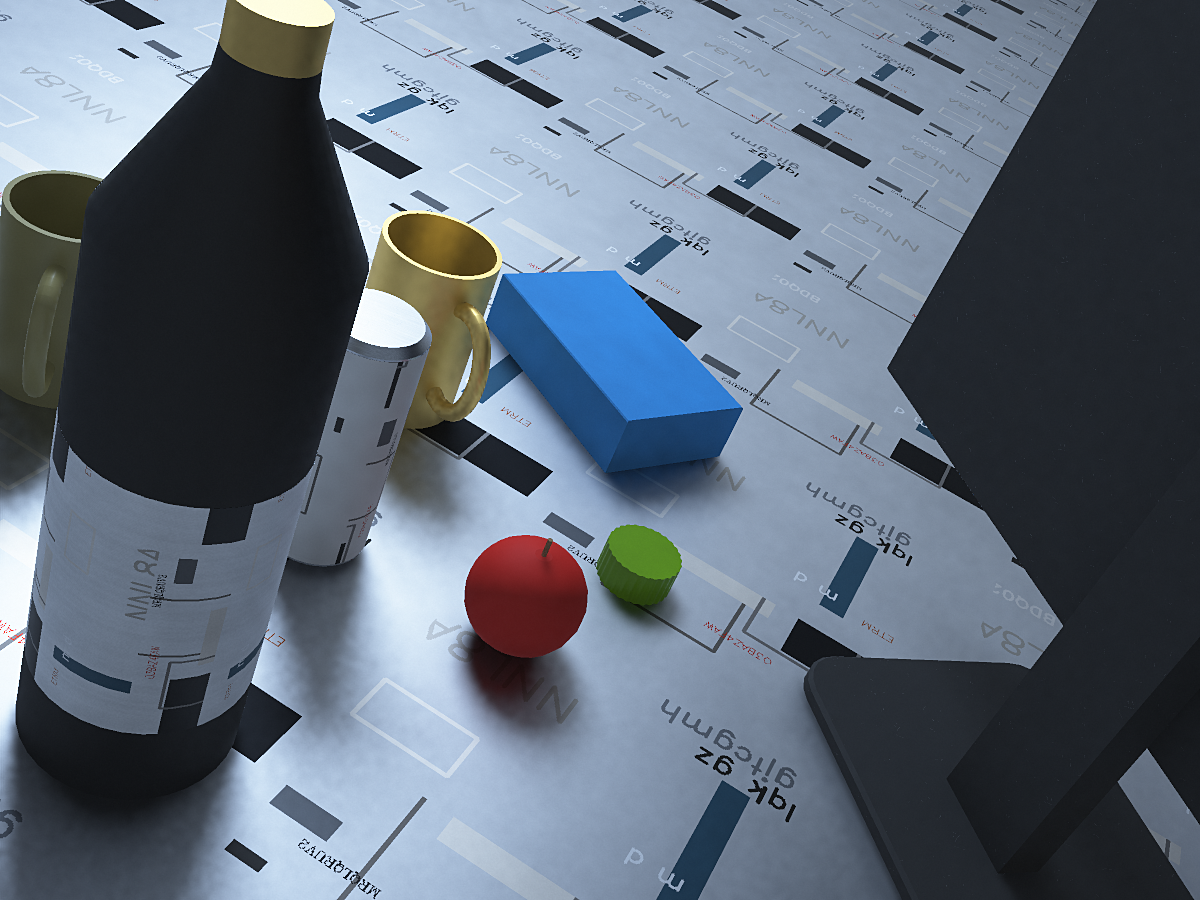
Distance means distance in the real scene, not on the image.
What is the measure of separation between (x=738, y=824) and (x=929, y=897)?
0.09 m

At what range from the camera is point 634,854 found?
23.28 inches

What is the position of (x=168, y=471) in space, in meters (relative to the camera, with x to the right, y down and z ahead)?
(-0.137, 0.007, 0.430)

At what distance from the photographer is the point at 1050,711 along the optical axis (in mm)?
623

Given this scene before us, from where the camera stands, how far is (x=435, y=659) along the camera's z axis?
641mm

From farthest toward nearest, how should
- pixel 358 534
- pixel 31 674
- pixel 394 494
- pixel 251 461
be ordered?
pixel 394 494 → pixel 358 534 → pixel 31 674 → pixel 251 461

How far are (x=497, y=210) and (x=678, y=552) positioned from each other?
38.8 centimetres

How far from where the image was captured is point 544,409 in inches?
32.88

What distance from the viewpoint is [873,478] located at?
90.5cm

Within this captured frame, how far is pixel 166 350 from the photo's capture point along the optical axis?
1.325 feet

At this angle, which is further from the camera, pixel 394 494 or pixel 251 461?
pixel 394 494

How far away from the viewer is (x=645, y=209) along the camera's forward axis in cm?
111.2

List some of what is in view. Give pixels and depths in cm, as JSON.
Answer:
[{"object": "bottle", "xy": [190, 414], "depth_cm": 41.7}, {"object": "box", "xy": [612, 369], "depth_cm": 82.0}]

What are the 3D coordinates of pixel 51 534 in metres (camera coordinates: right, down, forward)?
(-0.190, 0.029, 0.469)

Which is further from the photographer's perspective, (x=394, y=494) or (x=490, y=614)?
(x=394, y=494)

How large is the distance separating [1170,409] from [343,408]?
37.1 cm

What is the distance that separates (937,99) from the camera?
5.385 ft

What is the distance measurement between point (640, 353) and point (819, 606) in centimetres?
19.4
